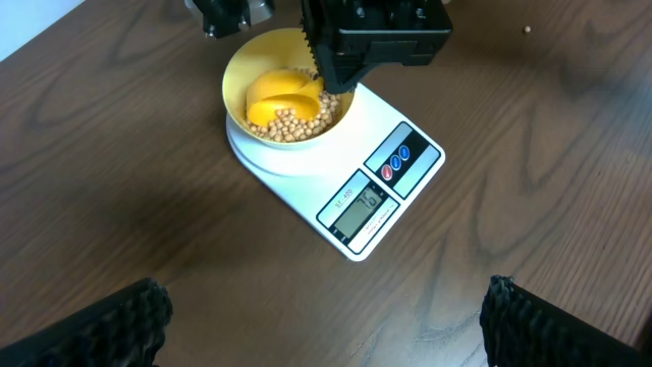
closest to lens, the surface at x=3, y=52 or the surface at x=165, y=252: The surface at x=165, y=252
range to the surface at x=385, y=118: 0.351 m
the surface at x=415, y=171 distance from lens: 0.338 m
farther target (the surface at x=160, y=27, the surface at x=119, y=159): The surface at x=160, y=27
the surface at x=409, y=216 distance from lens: 0.339 m
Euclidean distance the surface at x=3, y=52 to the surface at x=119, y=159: 0.213 m
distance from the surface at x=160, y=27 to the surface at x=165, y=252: 0.286 m
